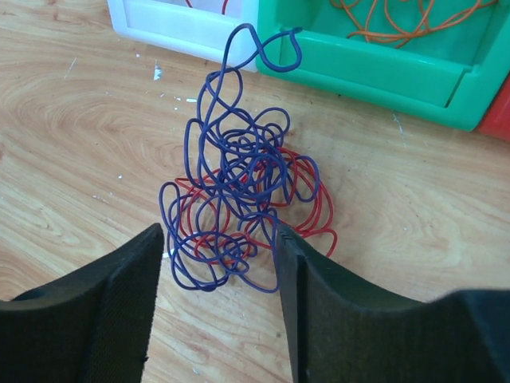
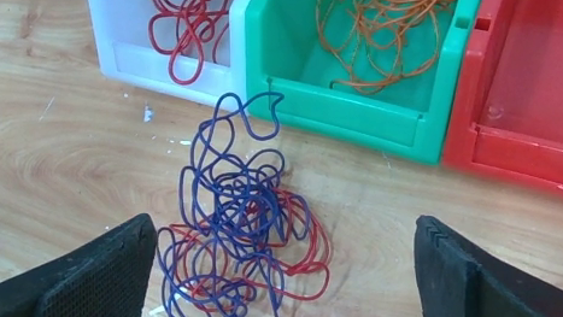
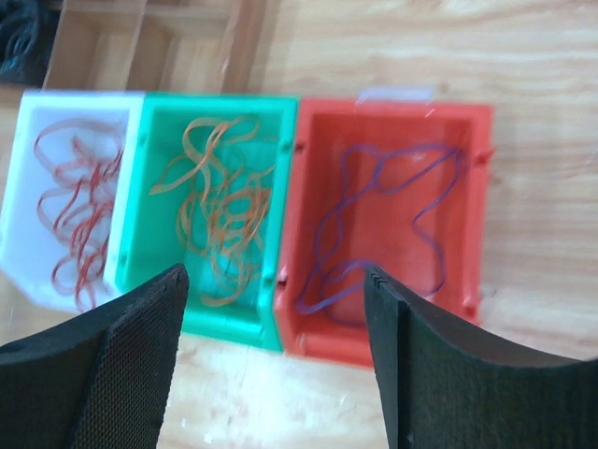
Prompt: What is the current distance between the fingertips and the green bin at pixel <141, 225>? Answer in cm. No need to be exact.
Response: 18

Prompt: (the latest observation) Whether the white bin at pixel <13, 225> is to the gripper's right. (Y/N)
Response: N.

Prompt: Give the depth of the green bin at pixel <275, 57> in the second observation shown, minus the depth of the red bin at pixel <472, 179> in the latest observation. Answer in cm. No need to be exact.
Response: 8

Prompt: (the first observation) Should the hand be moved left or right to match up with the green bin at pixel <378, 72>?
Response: right

